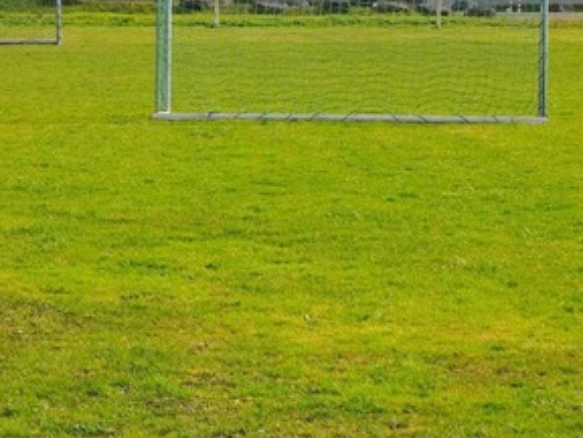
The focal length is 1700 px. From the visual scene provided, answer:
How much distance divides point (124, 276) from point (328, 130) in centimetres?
818

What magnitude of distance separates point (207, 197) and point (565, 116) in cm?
790

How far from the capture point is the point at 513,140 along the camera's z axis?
17126 millimetres

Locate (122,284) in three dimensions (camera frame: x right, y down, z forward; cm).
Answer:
(-97, 38, 971)

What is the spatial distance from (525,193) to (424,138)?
388 cm

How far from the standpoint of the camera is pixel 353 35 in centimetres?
2732

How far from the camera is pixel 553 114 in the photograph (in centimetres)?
2010

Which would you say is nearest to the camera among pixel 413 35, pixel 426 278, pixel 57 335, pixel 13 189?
pixel 57 335

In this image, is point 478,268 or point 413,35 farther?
point 413,35

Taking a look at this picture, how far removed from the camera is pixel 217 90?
23.2 meters

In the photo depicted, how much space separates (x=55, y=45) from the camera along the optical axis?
115 ft

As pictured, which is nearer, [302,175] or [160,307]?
[160,307]

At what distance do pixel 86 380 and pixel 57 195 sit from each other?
577 cm

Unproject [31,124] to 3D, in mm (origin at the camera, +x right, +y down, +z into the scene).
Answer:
(-2827, -1021, 18301)

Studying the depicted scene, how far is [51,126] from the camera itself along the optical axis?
18081 millimetres

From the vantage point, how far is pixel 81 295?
30.8ft

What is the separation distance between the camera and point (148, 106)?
20615 millimetres

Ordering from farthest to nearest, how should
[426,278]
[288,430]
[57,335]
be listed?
[426,278] → [57,335] → [288,430]

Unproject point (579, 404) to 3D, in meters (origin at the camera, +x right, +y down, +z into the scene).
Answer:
(1.21, 0.78, 7.25)

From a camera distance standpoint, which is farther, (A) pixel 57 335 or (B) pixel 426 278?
(B) pixel 426 278

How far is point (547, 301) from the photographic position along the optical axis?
9399mm

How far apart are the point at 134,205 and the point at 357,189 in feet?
6.30

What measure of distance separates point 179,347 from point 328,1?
637 inches
